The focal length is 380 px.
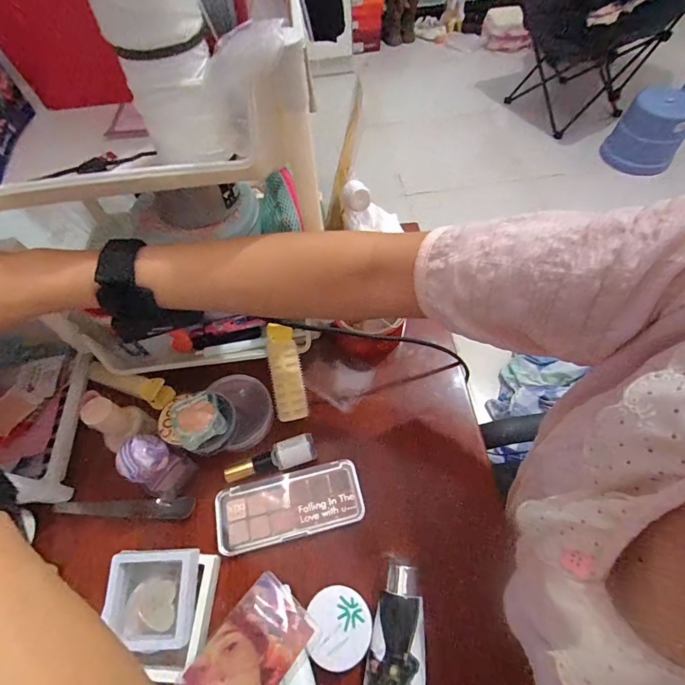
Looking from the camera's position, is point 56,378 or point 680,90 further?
point 680,90

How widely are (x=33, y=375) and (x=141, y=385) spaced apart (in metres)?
0.13

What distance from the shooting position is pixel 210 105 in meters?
0.23

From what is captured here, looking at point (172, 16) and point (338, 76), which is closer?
point (172, 16)

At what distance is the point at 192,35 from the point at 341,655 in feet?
1.45

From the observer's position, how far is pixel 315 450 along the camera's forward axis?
390mm

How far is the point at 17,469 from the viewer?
389mm

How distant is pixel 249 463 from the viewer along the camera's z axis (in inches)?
15.17

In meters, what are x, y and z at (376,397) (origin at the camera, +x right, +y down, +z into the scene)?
(0.040, 0.065, 0.445)

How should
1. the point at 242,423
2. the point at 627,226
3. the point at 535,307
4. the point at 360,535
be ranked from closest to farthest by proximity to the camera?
the point at 627,226 < the point at 535,307 < the point at 360,535 < the point at 242,423

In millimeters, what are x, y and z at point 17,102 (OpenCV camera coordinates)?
(-279, -206, 325)

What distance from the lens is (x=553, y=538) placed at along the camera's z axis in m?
0.23

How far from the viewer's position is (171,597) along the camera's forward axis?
32.1 centimetres

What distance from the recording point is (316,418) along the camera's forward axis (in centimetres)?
42.2

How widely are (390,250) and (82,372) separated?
38.9 cm

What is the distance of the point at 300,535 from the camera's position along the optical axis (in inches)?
14.09

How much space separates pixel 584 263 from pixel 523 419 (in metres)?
0.38

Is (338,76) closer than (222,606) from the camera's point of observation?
No

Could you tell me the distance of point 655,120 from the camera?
5.019 ft

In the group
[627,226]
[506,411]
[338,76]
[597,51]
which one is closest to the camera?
[627,226]

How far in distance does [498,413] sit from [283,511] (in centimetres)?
33.8

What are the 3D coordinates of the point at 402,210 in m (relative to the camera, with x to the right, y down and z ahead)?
(0.301, -0.661, 1.900)

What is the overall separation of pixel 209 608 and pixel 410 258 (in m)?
0.34
